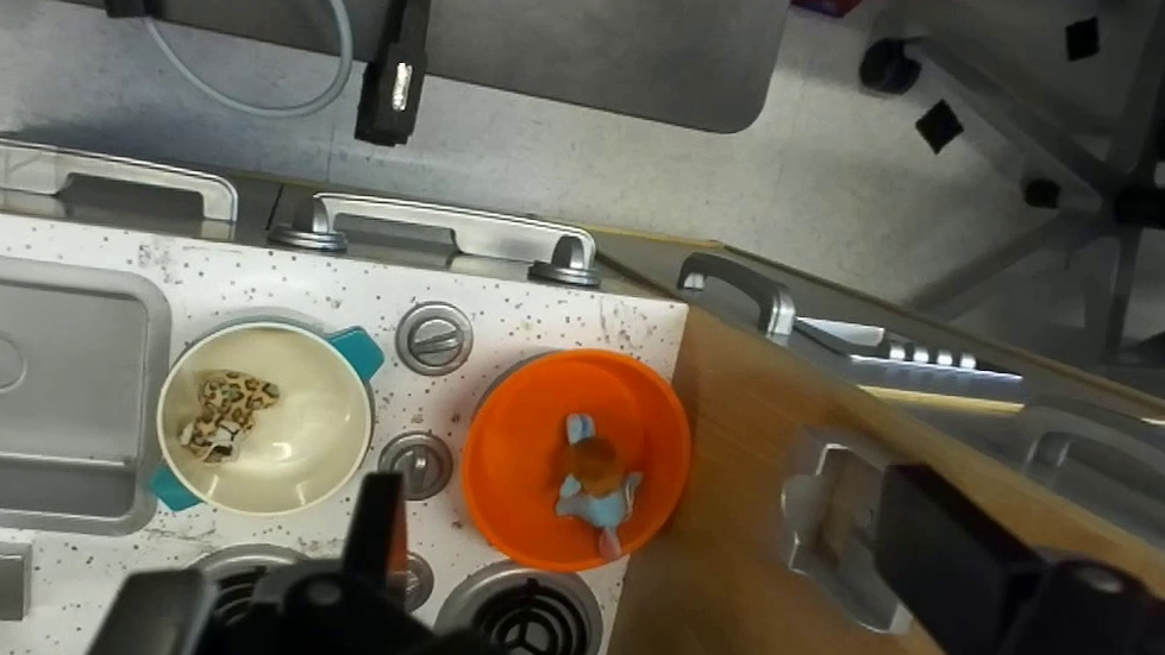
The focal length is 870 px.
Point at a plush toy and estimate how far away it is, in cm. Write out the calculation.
Location: (596, 480)
Opposite edges: (562, 483), (634, 491)
Size in the image = √((634 − 562)² + (491 − 483)²) = 72 px
Real size ≈ 5.1 cm
Depth = focal length × real size ÷ size in the image = 870 × 5.1 ÷ 72 = 61.6 cm
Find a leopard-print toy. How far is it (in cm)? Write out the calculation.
Location: (229, 416)
Opposite edges: (211, 463), (244, 375)
Size in the image = √((244 − 211)² + (463 − 375)²) = 94 px
Real size ≈ 6.0 cm
Depth = focal length × real size ÷ size in the image = 870 × 6.0 ÷ 94 = 55.5 cm
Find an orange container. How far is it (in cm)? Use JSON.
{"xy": [503, 470], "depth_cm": 61.2}
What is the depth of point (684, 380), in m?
0.615
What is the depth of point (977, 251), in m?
1.263
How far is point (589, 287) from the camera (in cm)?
62.5
